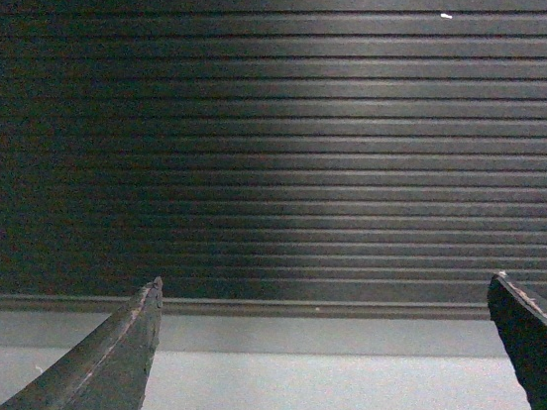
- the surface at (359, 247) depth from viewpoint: 53.2 cm
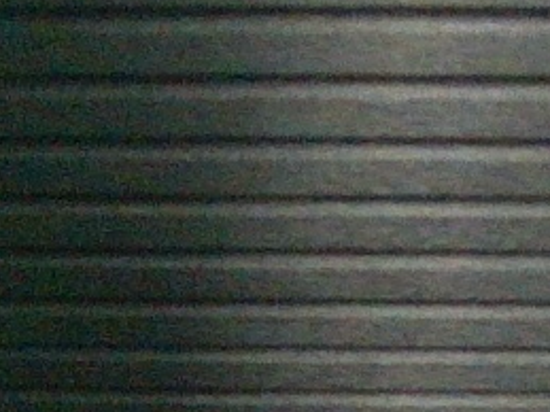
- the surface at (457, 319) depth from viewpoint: 33.0 cm
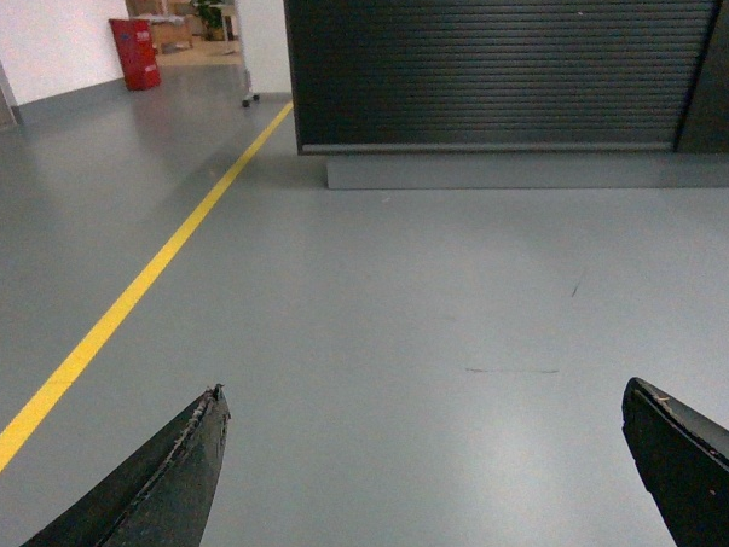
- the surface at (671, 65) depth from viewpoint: 154.3 cm
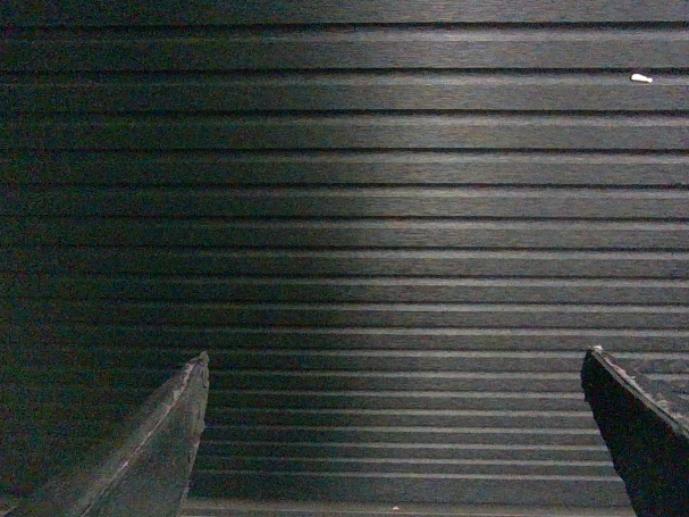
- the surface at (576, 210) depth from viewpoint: 28.9 cm
